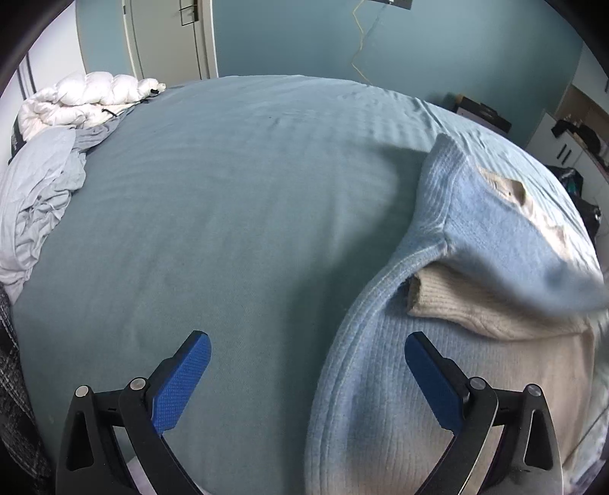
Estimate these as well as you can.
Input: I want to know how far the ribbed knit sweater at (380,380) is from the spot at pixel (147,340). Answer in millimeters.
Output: About 230 mm
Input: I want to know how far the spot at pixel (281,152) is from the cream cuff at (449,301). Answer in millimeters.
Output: About 312 mm
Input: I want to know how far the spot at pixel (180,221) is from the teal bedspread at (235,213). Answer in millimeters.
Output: About 75 mm
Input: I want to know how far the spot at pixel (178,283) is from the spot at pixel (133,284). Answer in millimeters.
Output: About 65 mm
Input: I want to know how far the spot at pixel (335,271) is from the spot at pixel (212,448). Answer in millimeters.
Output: About 216 mm
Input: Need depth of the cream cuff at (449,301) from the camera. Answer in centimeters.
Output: About 20.7 cm
